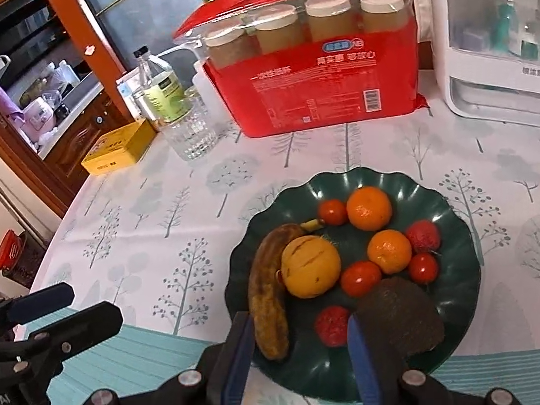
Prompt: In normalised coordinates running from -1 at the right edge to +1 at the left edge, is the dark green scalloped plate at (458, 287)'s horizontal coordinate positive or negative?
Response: negative

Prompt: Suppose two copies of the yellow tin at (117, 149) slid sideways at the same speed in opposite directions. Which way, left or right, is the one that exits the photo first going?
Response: left

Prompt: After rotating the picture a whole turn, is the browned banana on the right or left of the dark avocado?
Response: left

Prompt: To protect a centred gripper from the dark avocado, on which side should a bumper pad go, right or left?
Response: right

